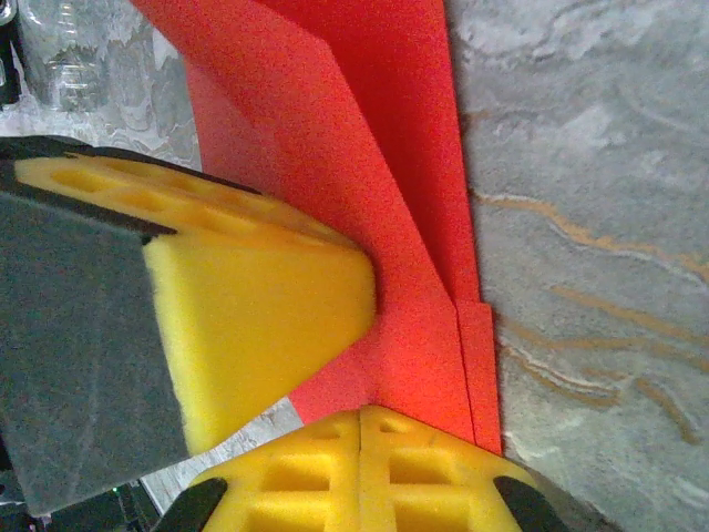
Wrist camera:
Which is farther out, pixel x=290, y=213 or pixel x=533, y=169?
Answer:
pixel x=290, y=213
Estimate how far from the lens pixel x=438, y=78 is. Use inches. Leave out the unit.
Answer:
2.5
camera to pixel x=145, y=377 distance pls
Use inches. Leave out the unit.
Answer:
2.5
